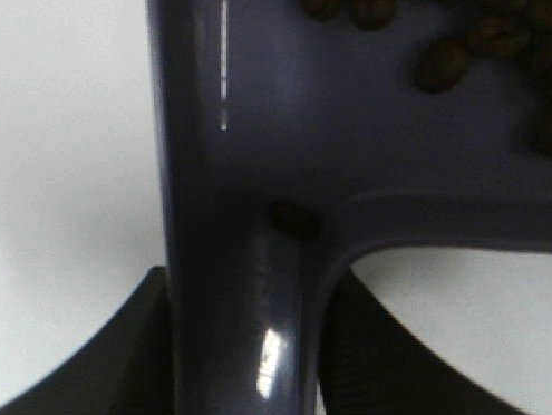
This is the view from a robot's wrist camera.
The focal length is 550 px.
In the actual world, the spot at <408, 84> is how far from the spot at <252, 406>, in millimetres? Best guess: 94 millimetres.
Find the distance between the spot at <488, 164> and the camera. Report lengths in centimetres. About 13.3 centimetres.
